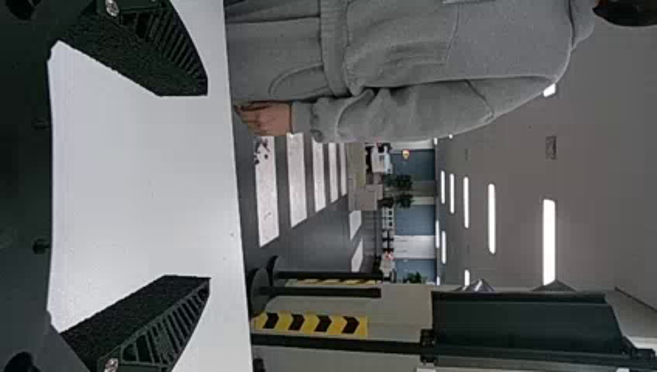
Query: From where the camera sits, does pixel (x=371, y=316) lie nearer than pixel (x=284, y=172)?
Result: Yes
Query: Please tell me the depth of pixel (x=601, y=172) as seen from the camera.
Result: 277 centimetres
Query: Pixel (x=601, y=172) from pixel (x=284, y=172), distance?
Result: 269 centimetres
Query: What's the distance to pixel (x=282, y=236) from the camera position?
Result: 299 centimetres
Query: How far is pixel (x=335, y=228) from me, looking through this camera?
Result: 534 centimetres
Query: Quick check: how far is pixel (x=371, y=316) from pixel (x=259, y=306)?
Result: 78 centimetres
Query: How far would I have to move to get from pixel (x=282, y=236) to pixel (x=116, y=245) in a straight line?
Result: 268 centimetres
